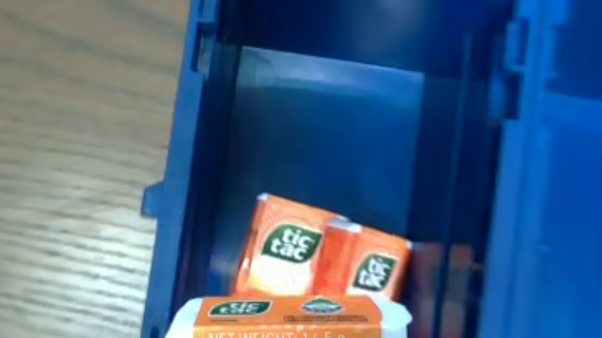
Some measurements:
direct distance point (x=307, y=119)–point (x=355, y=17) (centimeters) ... 5.3
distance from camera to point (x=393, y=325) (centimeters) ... 7.1
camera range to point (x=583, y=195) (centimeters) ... 23.5
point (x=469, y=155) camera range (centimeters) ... 17.3
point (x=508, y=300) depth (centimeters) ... 14.5
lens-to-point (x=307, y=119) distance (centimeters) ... 23.1
